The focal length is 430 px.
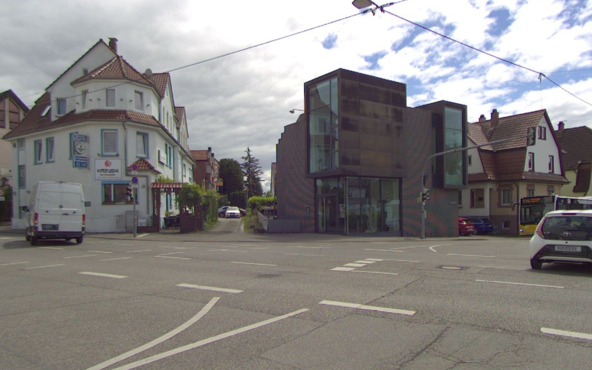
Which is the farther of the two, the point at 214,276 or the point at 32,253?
the point at 32,253

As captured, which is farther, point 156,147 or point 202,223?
point 156,147

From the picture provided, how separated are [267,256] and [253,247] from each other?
288cm

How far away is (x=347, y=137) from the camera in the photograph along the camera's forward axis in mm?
26535

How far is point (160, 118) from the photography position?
34.6 m

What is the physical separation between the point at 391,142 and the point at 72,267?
23192 millimetres

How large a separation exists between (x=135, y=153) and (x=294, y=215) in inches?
466

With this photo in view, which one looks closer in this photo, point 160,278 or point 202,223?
point 160,278

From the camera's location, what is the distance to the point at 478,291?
740 centimetres

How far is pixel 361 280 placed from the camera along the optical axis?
8.12 meters

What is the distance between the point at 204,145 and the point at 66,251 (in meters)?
60.4

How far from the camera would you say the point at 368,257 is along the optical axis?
11600 mm

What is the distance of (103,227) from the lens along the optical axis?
1117 inches

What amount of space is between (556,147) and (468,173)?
10.1m

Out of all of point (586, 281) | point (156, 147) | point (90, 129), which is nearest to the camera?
point (586, 281)

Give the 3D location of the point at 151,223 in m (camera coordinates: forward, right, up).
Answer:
(28.45, -9.79, -2.49)

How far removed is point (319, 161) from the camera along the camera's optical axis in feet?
133

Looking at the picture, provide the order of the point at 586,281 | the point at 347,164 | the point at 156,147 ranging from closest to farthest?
the point at 586,281, the point at 347,164, the point at 156,147

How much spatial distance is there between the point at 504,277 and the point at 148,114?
27.3 meters

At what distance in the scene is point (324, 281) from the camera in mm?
8052

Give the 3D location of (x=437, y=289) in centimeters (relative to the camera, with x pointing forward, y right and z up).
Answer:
(735, 241, -172)

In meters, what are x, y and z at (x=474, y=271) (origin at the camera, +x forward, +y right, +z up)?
(9.34, 3.82, -1.79)

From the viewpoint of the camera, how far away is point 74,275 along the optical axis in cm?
851
